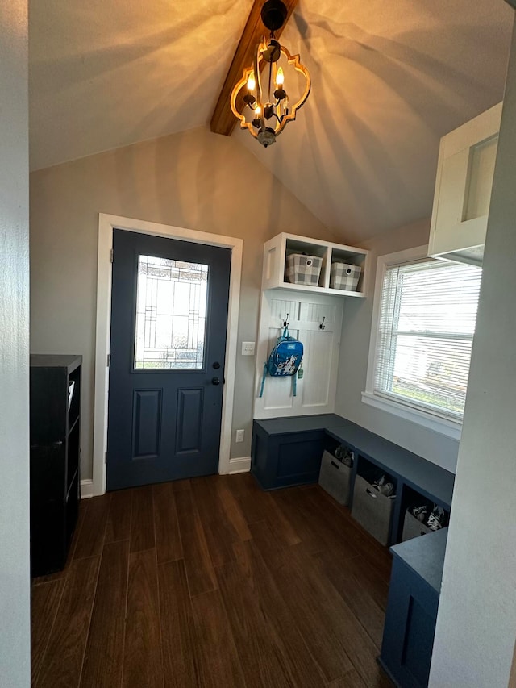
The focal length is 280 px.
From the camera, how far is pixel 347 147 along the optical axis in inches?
72.6

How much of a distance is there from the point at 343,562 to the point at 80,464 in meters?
1.91

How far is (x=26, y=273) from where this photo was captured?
0.61 metres

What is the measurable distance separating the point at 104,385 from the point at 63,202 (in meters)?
1.32

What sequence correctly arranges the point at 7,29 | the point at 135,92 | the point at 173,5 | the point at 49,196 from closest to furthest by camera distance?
the point at 7,29 → the point at 173,5 → the point at 135,92 → the point at 49,196

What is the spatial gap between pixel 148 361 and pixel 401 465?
6.61ft

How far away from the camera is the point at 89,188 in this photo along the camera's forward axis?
1964 mm

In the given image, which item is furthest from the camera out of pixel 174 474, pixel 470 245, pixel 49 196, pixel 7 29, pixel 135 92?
pixel 174 474

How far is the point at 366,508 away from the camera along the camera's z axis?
1983 mm

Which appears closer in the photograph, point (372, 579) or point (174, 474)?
point (372, 579)

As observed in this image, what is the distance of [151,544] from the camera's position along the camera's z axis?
173 centimetres

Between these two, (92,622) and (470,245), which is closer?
(470,245)

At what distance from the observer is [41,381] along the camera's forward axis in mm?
1429

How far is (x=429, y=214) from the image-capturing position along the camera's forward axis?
77.5 inches

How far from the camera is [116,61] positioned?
135 centimetres

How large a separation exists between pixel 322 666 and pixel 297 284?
2138 mm

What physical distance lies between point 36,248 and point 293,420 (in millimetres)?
2395

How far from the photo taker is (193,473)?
2455mm

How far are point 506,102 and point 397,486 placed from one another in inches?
76.0

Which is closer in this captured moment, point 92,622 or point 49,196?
point 92,622

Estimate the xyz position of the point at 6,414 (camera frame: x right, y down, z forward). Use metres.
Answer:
(-0.47, 0.13, 0.52)

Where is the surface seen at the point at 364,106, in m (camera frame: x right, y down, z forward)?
(0.60, -1.34, 1.56)

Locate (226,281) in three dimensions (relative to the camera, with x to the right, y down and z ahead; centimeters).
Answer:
(-27, -54, 240)
